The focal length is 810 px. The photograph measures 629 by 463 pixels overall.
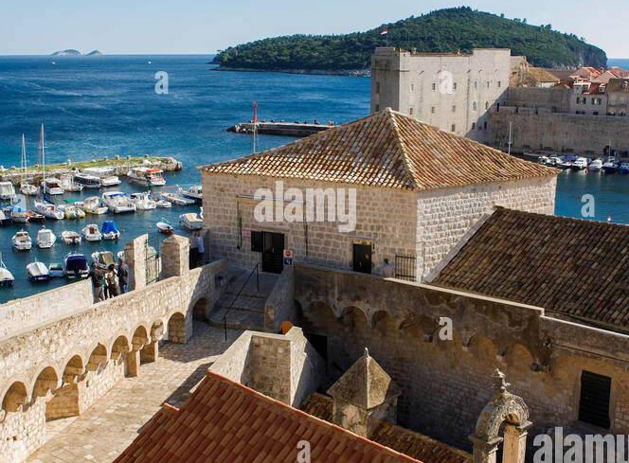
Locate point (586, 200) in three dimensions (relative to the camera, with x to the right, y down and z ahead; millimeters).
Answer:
(16475, -1879, 49071)

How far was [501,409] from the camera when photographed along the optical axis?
9689 mm

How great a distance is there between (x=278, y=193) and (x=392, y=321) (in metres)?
5.30

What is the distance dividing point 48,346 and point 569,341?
1083 centimetres

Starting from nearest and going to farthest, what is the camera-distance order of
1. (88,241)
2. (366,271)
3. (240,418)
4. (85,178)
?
(240,418), (366,271), (88,241), (85,178)

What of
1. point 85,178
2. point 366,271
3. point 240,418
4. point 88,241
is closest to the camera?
point 240,418

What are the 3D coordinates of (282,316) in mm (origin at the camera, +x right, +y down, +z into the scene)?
(-863, 2319, 21848)

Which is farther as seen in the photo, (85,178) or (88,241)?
(85,178)

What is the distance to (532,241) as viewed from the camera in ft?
70.0

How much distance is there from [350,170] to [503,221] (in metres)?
4.56

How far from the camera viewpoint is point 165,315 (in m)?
19.7

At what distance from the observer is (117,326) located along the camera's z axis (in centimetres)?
1742

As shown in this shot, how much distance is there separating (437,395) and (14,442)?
34.4 feet

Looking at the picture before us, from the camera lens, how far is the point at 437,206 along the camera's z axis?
2158cm

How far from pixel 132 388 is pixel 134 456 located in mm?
4333

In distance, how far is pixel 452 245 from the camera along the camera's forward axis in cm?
2239

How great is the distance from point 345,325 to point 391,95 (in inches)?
2130

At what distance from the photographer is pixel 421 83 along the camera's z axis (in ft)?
262

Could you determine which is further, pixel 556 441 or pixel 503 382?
pixel 556 441

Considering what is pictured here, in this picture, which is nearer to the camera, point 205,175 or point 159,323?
point 159,323

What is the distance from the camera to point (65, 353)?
15.5 m

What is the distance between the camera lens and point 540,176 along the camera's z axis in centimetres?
2516

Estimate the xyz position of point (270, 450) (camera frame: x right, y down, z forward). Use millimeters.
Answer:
(-703, 3494, 12787)
